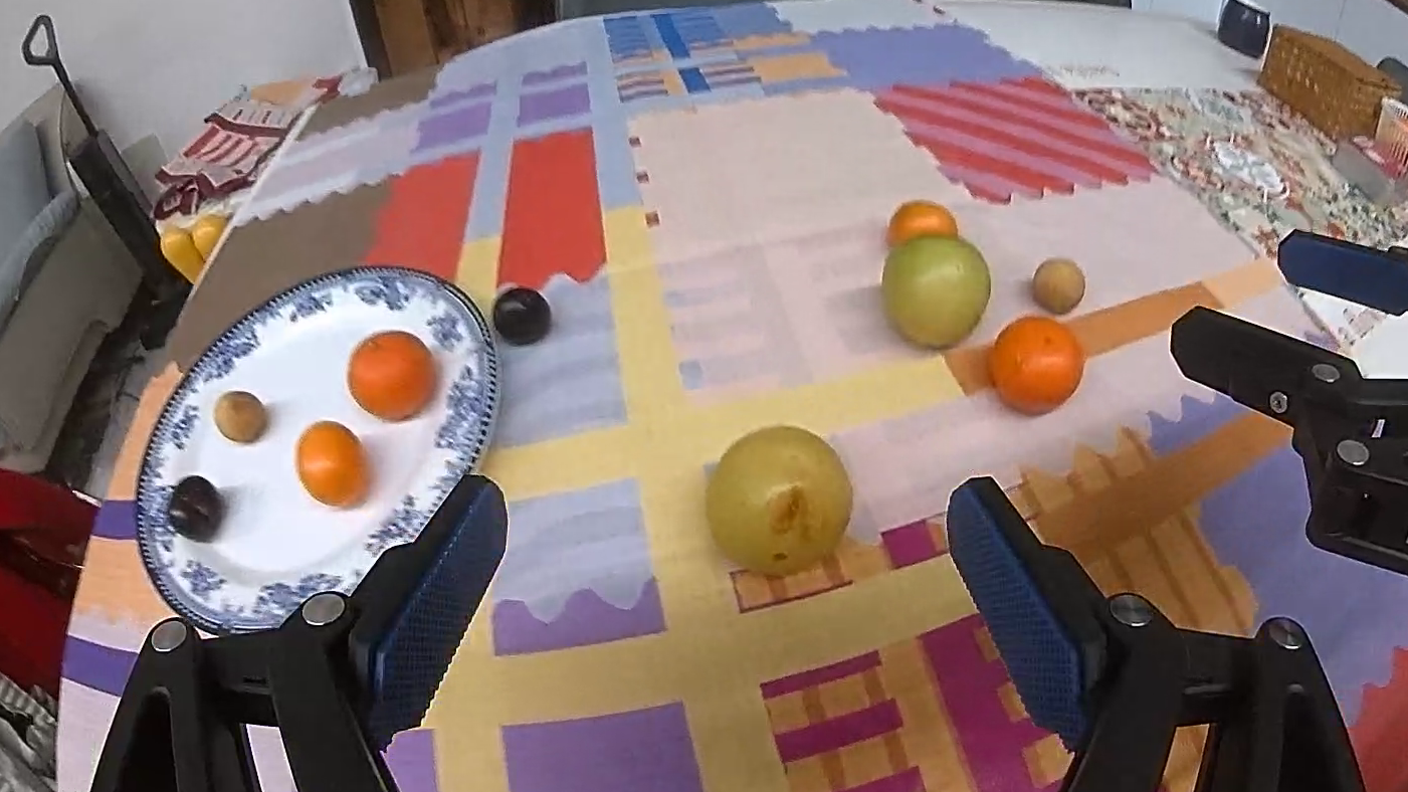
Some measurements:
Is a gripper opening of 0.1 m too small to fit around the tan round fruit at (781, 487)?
No
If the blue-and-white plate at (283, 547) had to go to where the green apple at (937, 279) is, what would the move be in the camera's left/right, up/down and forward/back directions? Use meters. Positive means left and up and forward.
[-0.271, 0.112, 0.044]
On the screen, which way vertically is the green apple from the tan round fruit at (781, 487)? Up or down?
up
